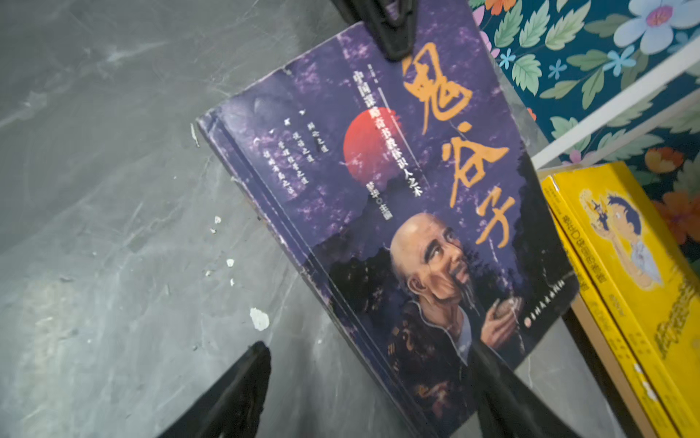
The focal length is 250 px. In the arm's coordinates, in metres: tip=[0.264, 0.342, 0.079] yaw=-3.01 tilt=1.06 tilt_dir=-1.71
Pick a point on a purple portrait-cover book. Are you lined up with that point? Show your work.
Purple portrait-cover book: at (378, 190)
Spot straight below the gripper: (314, 357)
Gap right in the image ≈ 0.008 m
Gap up in the image ≈ 0.070 m
Image right, in the arm's axes = (cos(yaw), sin(yaw)) = (cos(-3.01), sin(-3.01)) = (-0.991, -0.131)
Image up, in the arm's axes = (-sin(yaw), cos(yaw)) = (0.131, -0.991)
Move = gap right · image right + gap up · image up = 0.008 · (-0.991, -0.131) + 0.070 · (0.131, -0.991) = (0.001, -0.070) m
Goal = tip + move = (0.264, 0.342) + (0.001, -0.070) = (0.265, 0.272) m
Length of the move = √(0.001² + (-0.070)²) = 0.070 m
Lined up (within 0.02 m)? 0.070 ≥ 0.02, so no
